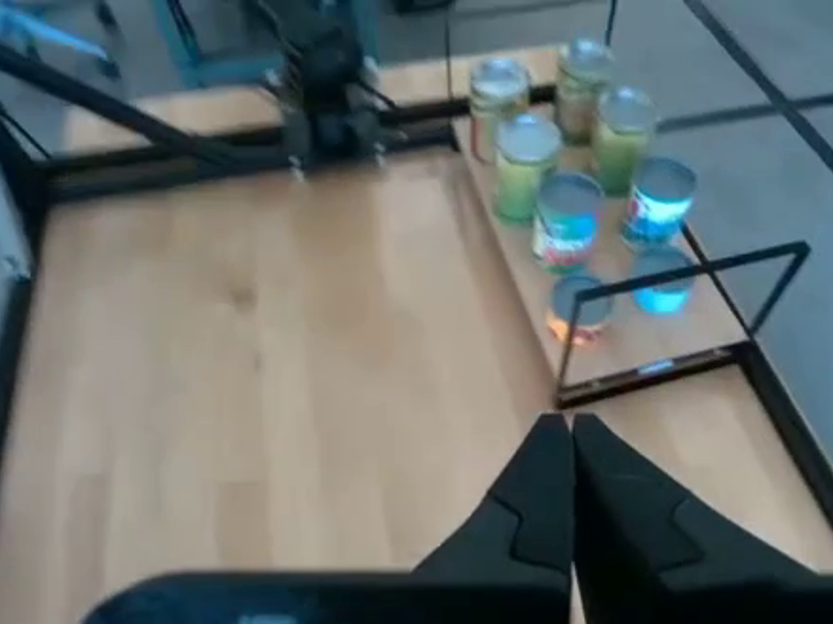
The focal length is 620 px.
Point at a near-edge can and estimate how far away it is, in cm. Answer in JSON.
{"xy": [528, 135], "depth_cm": 62.2}
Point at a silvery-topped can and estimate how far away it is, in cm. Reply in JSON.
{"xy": [498, 74], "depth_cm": 67.4}
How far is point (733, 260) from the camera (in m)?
0.486
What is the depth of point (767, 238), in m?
1.889
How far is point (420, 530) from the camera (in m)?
0.538
